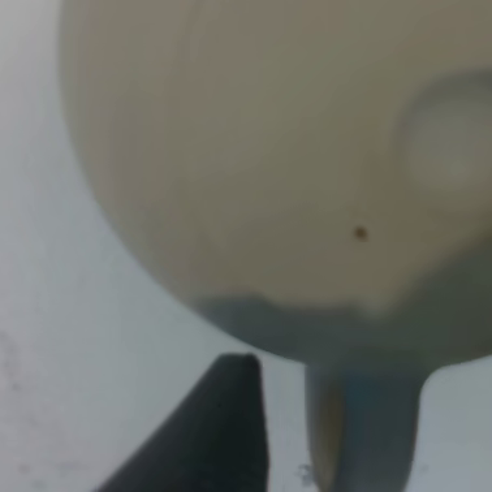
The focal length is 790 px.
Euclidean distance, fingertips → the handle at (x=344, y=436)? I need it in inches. Around 0.4 in
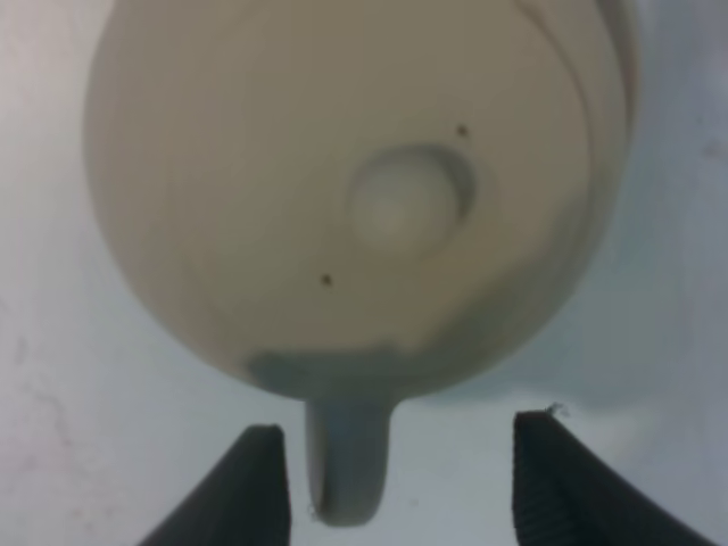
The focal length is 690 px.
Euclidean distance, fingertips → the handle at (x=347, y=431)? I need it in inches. Around 0.5 in
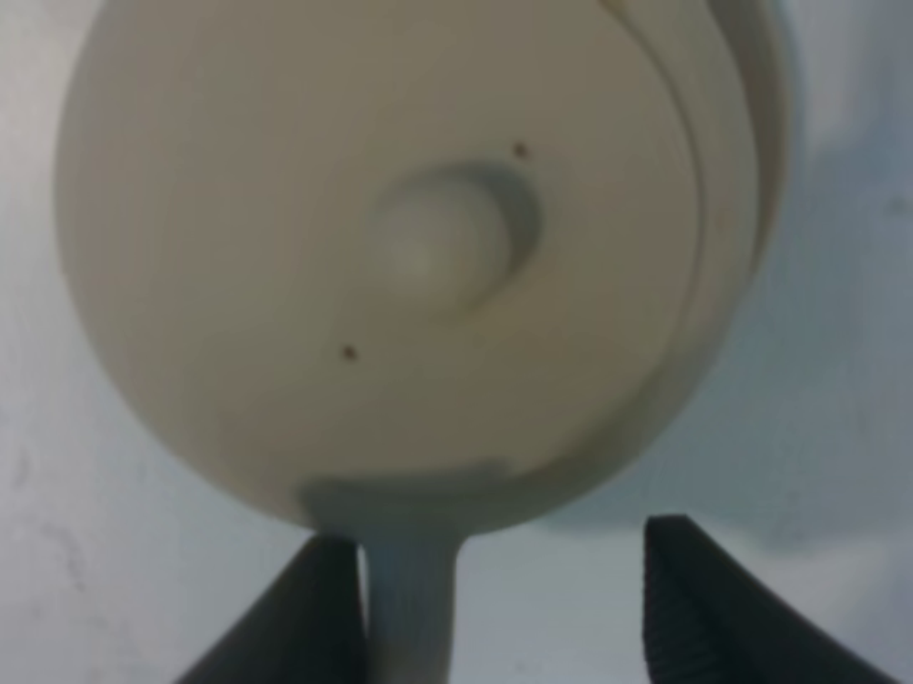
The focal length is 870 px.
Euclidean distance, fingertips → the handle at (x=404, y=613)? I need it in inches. Around 0.5 in
